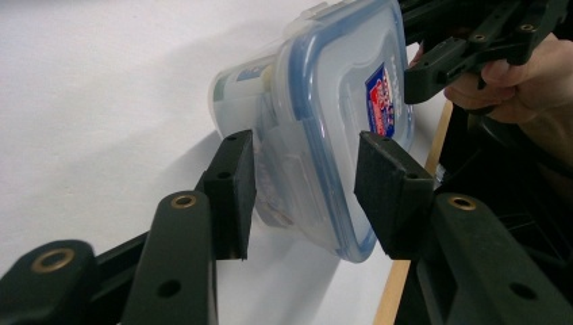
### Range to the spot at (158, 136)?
About 5.2 inches from the camera.

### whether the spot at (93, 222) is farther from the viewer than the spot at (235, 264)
No

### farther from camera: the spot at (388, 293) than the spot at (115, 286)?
Yes

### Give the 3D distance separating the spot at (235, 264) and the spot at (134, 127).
~2.9 inches

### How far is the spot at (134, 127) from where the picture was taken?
I'd say 5.0 inches.

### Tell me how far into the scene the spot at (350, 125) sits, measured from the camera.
Looks like 4.6 inches.

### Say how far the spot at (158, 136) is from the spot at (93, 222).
I get 1.8 inches.

